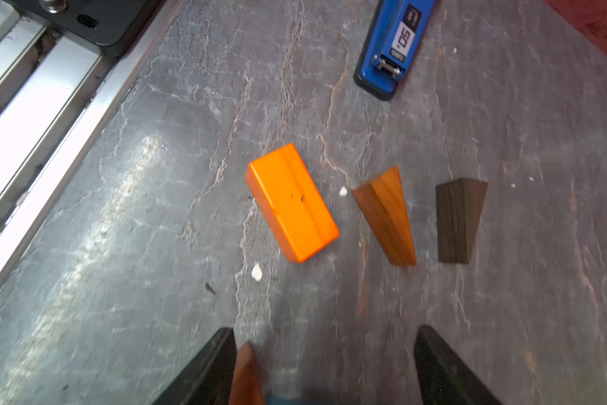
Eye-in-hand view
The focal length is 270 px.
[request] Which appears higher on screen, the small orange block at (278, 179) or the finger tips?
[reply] the small orange block at (278, 179)
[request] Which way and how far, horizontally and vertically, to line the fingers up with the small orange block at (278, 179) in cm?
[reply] left by 2.6 and up by 2.4
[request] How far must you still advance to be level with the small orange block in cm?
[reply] 8.0
